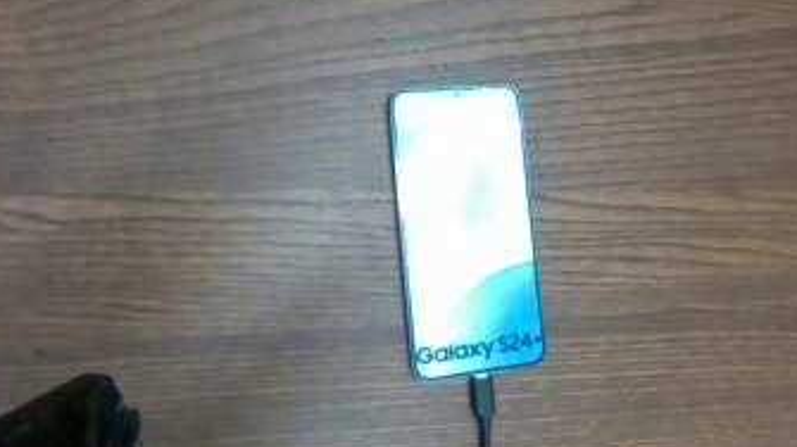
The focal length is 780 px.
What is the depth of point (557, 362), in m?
0.442
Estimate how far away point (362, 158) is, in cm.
42.3
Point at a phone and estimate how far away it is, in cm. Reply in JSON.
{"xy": [460, 122], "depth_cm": 43.4}
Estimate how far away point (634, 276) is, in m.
0.464
